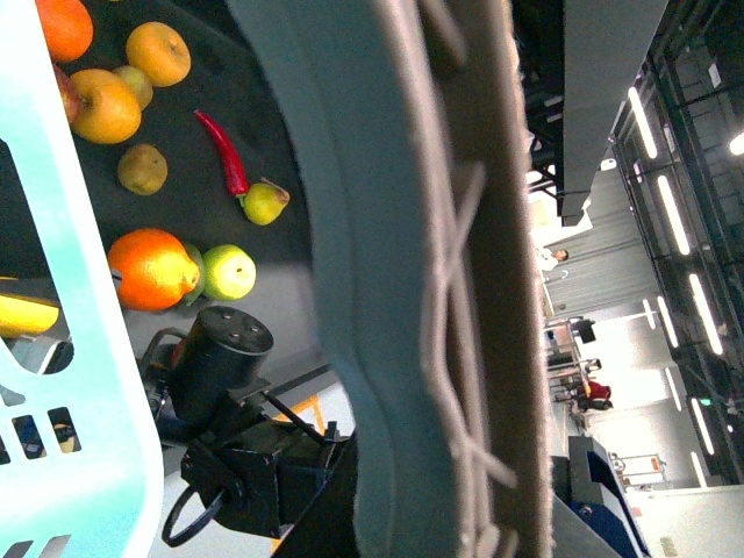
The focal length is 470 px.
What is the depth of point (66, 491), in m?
0.205
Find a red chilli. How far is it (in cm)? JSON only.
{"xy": [222, 151], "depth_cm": 74.1}
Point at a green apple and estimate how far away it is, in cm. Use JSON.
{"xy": [229, 270], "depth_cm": 61.2}
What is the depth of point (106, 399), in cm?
20.1
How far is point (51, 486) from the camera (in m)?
0.207
